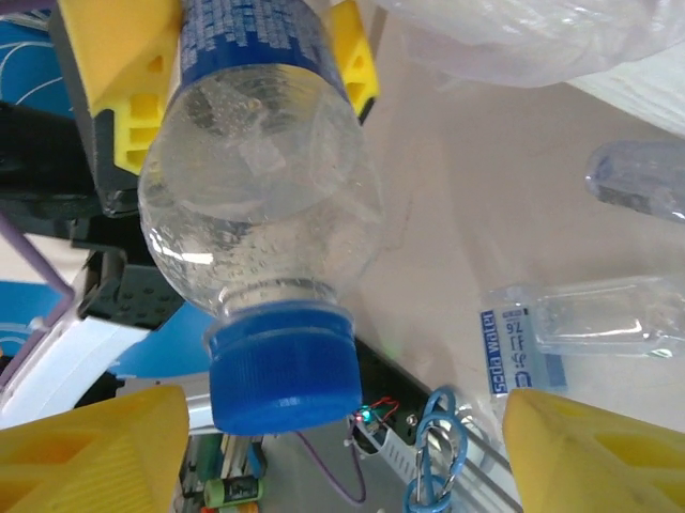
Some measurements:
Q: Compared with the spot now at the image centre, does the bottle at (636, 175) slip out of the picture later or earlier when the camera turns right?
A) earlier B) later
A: B) later
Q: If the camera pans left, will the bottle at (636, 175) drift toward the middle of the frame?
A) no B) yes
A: A) no
